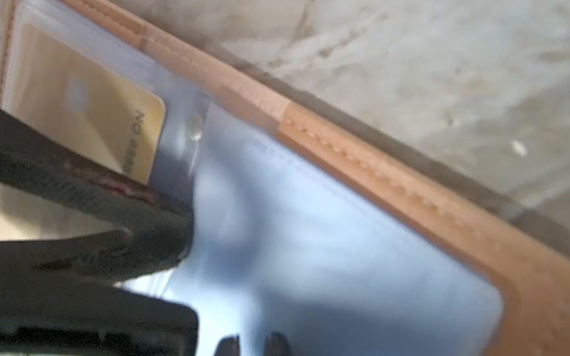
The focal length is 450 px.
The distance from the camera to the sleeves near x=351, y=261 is 9.2 cm.
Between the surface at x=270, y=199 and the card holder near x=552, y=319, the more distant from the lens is the surface at x=270, y=199.
